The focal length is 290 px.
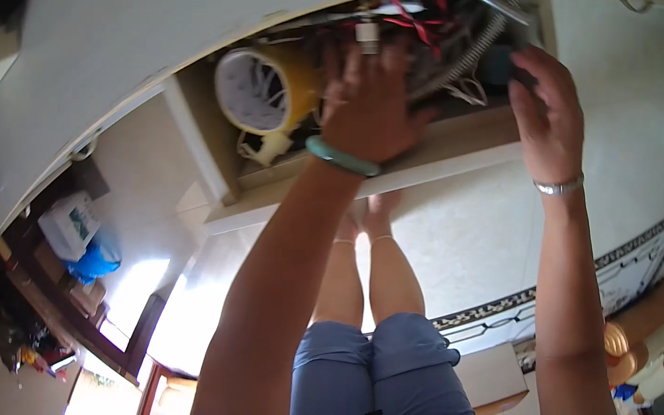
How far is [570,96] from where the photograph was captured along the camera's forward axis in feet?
0.525

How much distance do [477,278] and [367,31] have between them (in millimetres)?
962

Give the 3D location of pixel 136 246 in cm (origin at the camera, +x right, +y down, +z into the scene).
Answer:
(-81.8, 17.1, 100.3)

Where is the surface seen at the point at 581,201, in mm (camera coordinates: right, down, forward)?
(214, -1, 181)

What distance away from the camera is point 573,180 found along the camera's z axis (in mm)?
174

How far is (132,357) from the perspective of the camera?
835mm

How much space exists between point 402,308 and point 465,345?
3.170ft

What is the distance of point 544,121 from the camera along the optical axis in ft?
0.594

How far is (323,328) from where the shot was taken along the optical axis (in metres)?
0.492

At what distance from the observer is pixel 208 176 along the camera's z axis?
295 mm

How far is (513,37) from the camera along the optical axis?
0.238 m

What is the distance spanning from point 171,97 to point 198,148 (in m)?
0.062

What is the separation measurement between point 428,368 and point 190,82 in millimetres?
525

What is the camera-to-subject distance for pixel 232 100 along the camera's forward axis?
26.4cm

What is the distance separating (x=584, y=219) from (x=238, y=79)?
36.3 centimetres

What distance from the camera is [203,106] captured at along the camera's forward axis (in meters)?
0.255

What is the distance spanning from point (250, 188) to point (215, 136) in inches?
2.92

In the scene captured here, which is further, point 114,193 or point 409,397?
point 114,193

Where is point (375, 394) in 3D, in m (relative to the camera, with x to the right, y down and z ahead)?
(0.070, 0.335, 0.435)
